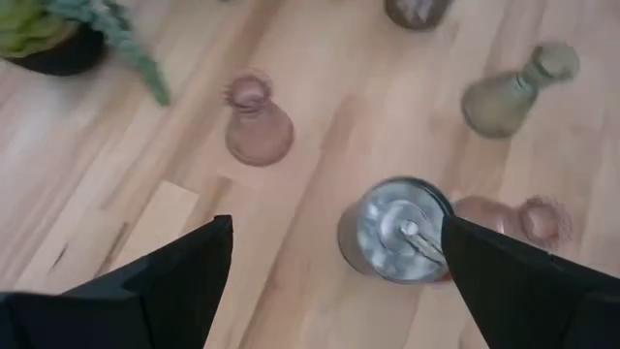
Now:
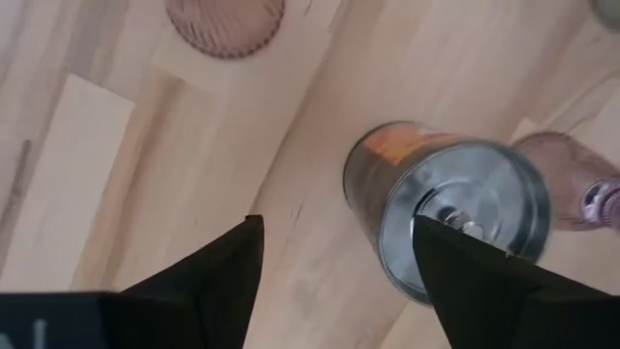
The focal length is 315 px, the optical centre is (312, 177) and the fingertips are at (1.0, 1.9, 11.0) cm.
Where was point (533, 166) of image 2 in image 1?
[439, 191]
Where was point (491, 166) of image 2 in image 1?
[416, 192]
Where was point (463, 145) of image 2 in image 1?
[394, 182]
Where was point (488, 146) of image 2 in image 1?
[409, 182]
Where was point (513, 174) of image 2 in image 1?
[431, 198]
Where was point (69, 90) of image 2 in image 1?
[160, 190]
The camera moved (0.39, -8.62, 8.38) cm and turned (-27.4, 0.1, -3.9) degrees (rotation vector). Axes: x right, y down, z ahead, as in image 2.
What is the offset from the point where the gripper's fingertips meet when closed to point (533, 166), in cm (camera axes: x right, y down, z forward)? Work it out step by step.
Match in image 1: (439, 191)
Lens distortion: small
Without the rotation = (439, 191) rotated by (27.4, -0.1, 3.9) degrees = (454, 41)
Parallax in y = 41 - 166 = -125 px
Pixels from centre = 41 - 177 = -136 px
Depth = (focal length * move down - pixels from centre * move ahead) / parallax = (315 * (-8.62) - (-136) * 8.38) / (-125) = (-2715.3 - (-1139.68)) / (-125) = -1575.62 / (-125) = 12.6 cm
Right of the camera: about 9.0 cm
Down from the camera: about -0.5 cm
Offset = (right, down, depth) - fingertips = (9.0, -0.5, 12.6) - (1.0, 1.9, 11.0) = (8.0, -2.4, 1.6) cm
Between the fingers? no
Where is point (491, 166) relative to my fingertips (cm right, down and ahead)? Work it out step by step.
Match in image 1: (416, 192)
Lens distortion: small
Without the rotation = (416, 192) rotated by (27.4, -0.1, 3.9) degrees = (429, 41)
Parallax in y = 41 - 166 = -125 px
Pixels from centre = 41 - 177 = -136 px
Depth = (focal length * move down - pixels from centre * move ahead) / parallax = (315 * (-8.62) - (-136) * 8.38) / (-125) = (-2715.3 - (-1139.68)) / (-125) = -1575.62 / (-125) = 12.6 cm
Right of the camera = (x - centre x) * depth / focal length = (491 - 312) * 12.6 / 315 = 7.2 cm
Down from the camera = (y - centre y) * depth / focal length = (166 - 177) * 12.6 / 315 = -0.4 cm
Offset = (right, down, depth) - fingertips = (7.2, -0.4, 12.6) - (1.0, 1.9, 11.0) = (6.2, -2.3, 1.6) cm
Between the fingers? no
